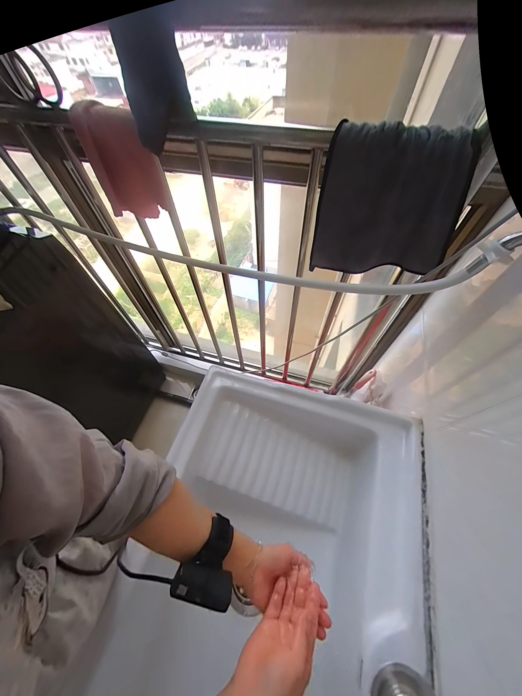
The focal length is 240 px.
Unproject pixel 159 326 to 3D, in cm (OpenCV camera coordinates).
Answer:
(-56.2, -12.0, 134.6)

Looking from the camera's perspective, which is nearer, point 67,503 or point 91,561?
point 67,503

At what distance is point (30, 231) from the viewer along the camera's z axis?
0.725m

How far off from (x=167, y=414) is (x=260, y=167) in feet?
4.003

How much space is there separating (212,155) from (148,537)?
68.9 cm

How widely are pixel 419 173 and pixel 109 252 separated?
0.945 metres

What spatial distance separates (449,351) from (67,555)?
93.7cm

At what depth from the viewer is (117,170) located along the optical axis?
0.616 m

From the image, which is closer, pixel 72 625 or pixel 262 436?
pixel 72 625

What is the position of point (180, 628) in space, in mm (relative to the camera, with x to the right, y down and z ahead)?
(-162, 563, 486)

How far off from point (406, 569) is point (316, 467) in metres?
0.239

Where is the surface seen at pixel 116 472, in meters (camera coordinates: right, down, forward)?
(-0.152, 0.131, 0.255)

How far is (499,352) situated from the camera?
62.9cm

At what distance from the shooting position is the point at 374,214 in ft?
1.506

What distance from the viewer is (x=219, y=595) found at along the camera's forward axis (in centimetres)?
29.1

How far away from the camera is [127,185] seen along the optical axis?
640 millimetres

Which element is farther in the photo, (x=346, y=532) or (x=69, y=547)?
(x=346, y=532)

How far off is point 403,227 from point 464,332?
0.377m

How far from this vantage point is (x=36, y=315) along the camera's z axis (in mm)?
1136

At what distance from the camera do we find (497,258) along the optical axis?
0.306 metres

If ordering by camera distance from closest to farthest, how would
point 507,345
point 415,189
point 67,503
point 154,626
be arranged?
point 67,503
point 415,189
point 154,626
point 507,345

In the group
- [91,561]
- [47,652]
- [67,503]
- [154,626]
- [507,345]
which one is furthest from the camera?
[507,345]

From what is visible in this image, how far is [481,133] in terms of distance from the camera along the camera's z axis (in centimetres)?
34.2
